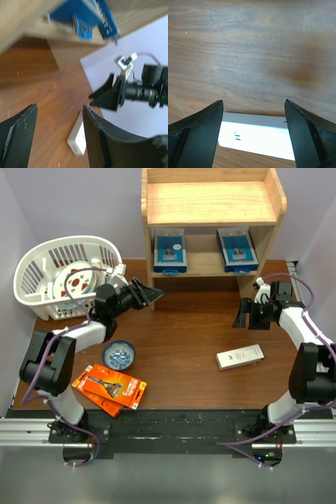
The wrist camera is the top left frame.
Is the white box at pixel (x=78, y=139) found on the right side of the jaws from the camera's view? Write 1 for yes and 0 for no.
1
How far does the hand need to go straight ahead to be even with the white box at pixel (x=78, y=139)?
73 mm
